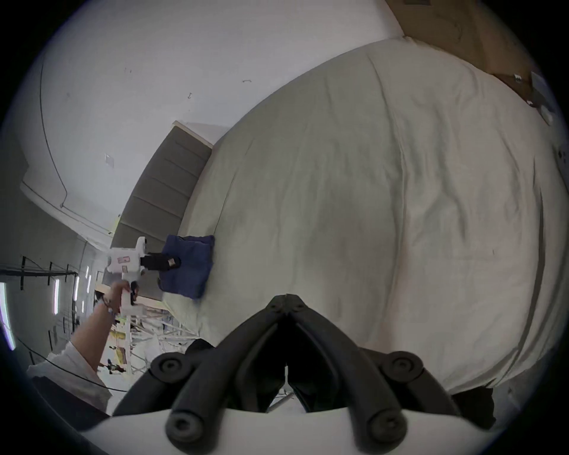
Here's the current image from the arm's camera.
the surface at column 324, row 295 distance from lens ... 8.2in
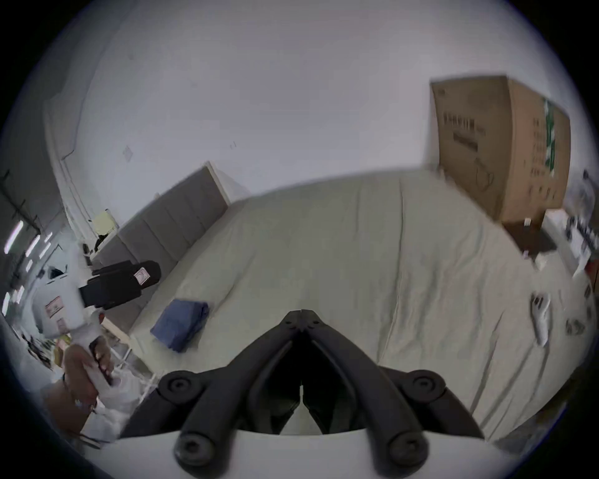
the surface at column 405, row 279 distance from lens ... 14.8in
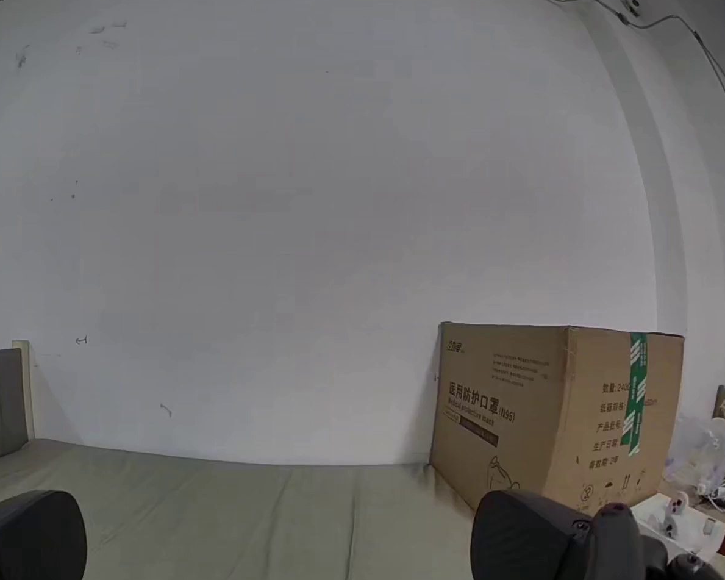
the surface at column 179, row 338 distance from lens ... 39.3in
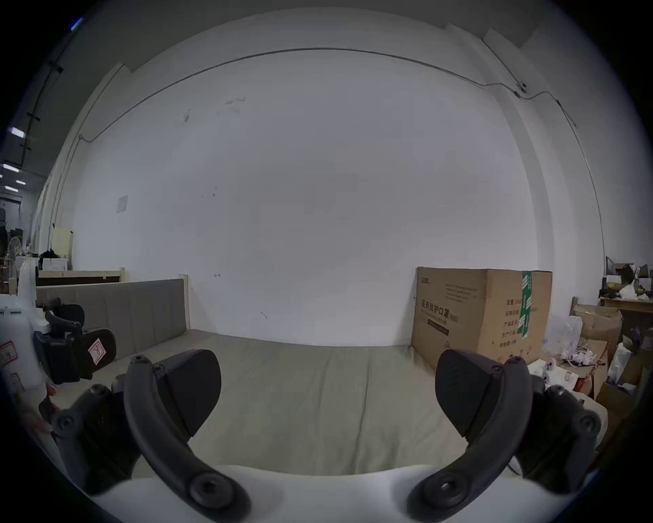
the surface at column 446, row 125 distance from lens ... 43.1in
